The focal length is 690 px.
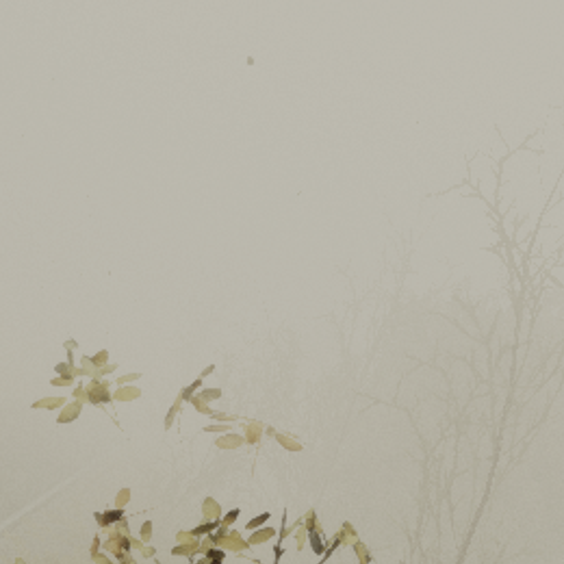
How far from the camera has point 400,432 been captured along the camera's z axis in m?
30.5

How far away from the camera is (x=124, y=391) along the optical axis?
2.65 meters

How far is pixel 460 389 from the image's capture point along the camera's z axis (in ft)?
94.1

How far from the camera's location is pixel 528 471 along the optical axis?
27.3 metres

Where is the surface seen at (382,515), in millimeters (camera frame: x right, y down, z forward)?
(4258, 9895, 27928)

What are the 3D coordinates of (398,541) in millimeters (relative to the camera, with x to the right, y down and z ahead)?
(4910, 11017, 27875)

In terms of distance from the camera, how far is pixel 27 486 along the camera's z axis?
23894 mm

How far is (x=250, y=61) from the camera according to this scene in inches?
180

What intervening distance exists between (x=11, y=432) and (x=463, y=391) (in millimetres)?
20497
